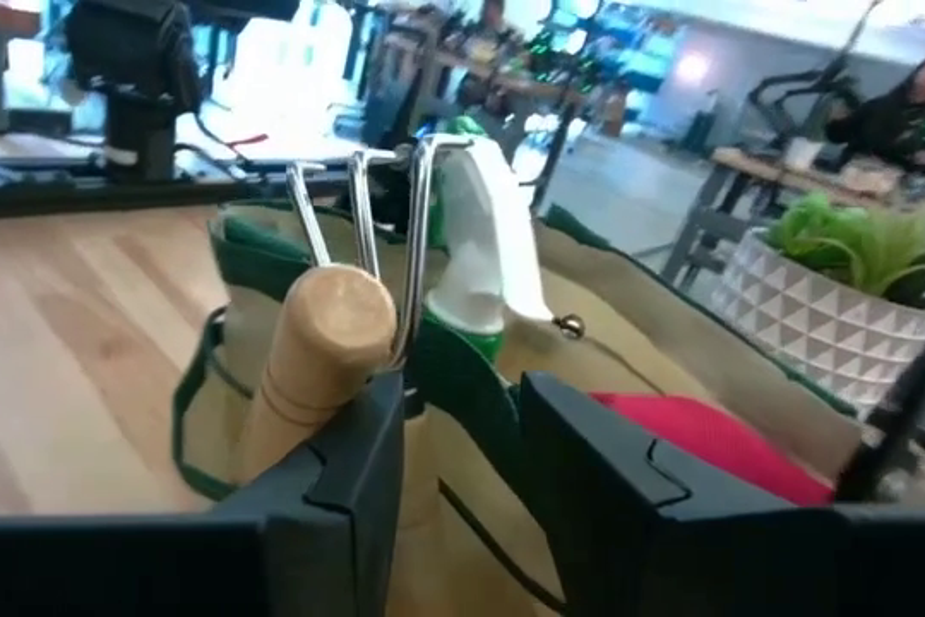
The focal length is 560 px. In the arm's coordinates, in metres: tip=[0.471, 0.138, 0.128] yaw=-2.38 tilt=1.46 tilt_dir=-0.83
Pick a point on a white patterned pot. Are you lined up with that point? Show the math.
White patterned pot: at (852, 336)
Going straight down, the gripper lands: below the picture
Error right in the picture ~ 0.280 m
Error up in the picture ~ 0.215 m
Picture right, in the arm's axes = (cos(yaw), sin(yaw)) = (cos(-2.38), sin(-2.38)) = (-0.724, -0.690)
Picture up, in the arm's axes = (-sin(yaw), cos(yaw)) = (0.690, -0.724)
Move = error right * picture right + error up * picture up = 0.280 * (-0.724, -0.690) + 0.215 * (0.690, -0.724) = (-0.054, -0.349) m
New position = tip + move = (0.471, 0.138) + (-0.054, -0.349) = (0.417, -0.211) m
Distance to move = sqrt((-0.054)**2 + (-0.349)**2) = 0.353 m
Lined up (within 0.02 m)? 0.353 >= 0.02, so no
